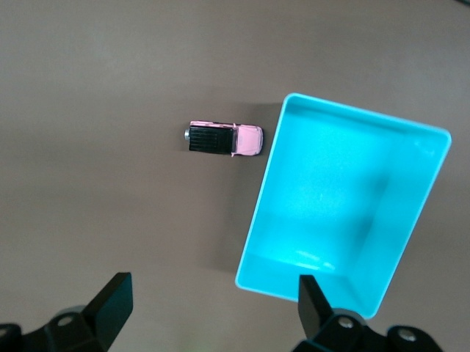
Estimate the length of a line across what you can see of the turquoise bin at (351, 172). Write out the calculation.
Physical size ≈ 24.7 cm
Edges: (262, 186), (413, 227)
Size in pixels = sqrt((413 - 262)^2 + (227 - 186)^2) = 156 px
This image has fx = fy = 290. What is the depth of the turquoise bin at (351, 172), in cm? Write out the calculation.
Depth = focal length * physical size / size in pixels = 290 * 24.7 / 156 = 45.9 cm
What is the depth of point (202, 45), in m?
0.475
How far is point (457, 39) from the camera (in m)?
0.449
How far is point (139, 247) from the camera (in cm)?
57.4
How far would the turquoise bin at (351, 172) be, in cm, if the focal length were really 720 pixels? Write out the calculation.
Depth = focal length * physical size / size in pixels = 720 * 24.7 / 156 = 114.0 cm
